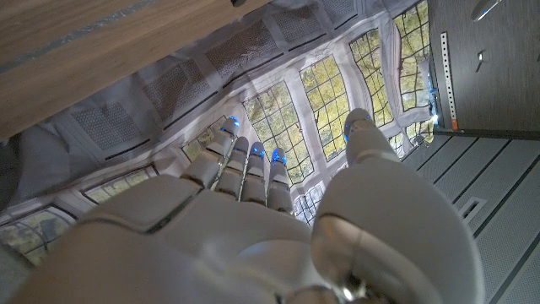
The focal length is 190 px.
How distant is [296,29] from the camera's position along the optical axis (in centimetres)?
63.4

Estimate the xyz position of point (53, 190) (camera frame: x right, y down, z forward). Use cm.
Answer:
(-54.8, 7.3, 46.7)

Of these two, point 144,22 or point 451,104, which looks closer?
point 144,22

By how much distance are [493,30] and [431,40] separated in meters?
0.37

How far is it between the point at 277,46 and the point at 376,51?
472 millimetres

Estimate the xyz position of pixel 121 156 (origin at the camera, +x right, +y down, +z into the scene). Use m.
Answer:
(-0.437, -0.005, 0.541)

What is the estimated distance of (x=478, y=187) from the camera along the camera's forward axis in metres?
1.36

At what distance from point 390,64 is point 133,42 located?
0.93 meters

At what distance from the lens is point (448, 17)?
148.9cm

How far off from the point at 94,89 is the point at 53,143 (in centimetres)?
17.1

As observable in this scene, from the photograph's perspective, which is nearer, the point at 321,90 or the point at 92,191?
the point at 92,191

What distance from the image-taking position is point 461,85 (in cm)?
163.5

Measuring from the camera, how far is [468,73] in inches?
61.33

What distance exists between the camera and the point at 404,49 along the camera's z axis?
0.80 meters

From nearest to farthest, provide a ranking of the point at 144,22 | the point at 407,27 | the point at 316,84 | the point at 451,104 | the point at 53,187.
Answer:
the point at 144,22, the point at 53,187, the point at 316,84, the point at 407,27, the point at 451,104

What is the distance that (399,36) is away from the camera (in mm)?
782

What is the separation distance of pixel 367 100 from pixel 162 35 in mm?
740

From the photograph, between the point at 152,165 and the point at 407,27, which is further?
the point at 407,27

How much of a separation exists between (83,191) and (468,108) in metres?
2.58

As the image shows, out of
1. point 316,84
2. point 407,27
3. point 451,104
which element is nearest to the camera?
point 316,84

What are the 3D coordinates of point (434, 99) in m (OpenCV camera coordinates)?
(1.601, -0.546, 1.867)

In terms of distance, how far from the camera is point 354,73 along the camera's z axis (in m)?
0.73

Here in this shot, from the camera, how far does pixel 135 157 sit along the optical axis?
0.55 meters
